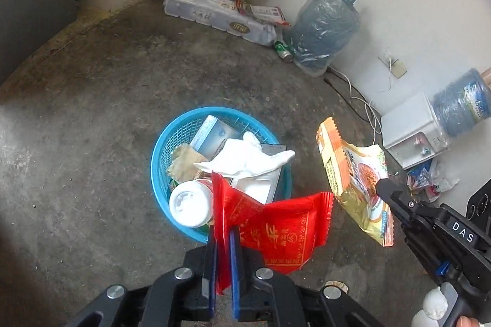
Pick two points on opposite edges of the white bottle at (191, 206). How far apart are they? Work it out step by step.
Actual size ≈ 6.4 cm
Edge pixels: (191, 181), (191, 227)
Size in the image = 227 − 181 = 46 px
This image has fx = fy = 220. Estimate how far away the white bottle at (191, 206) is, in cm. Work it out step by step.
Distance from the camera = focal length × actual size / size in the image = 220 × 6.4 / 46 = 30.6 cm
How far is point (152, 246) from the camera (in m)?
0.481
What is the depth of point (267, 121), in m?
0.701
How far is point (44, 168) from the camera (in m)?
0.434
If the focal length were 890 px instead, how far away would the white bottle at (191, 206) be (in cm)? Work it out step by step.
Distance from the camera = focal length × actual size / size in the image = 890 × 6.4 / 46 = 123.8 cm
